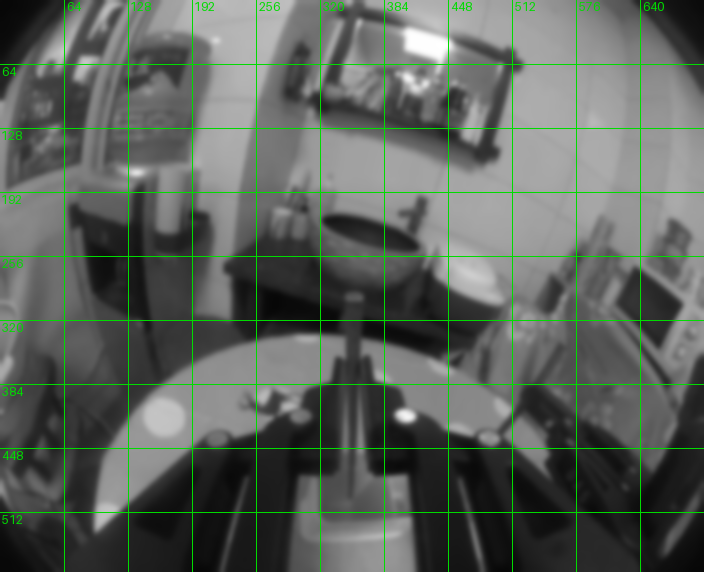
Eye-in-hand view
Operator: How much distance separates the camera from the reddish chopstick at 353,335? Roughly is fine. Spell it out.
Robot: Eleven centimetres
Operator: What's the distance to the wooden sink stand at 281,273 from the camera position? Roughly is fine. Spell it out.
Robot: Seventy-eight centimetres
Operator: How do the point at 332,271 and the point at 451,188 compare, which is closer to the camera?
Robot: The point at 332,271
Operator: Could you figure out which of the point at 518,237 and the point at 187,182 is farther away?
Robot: The point at 518,237
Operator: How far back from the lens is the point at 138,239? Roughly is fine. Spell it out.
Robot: Fifty-two centimetres
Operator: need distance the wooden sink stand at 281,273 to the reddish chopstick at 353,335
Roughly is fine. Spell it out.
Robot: Seventy centimetres
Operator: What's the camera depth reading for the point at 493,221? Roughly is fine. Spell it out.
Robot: One hundred three centimetres
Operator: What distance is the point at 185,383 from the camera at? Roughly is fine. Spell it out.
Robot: Thirty-seven centimetres
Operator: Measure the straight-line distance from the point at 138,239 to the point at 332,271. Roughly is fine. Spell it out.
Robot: Fifty-six centimetres
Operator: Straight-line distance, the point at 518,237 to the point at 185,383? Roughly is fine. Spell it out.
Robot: One hundred twenty-nine centimetres
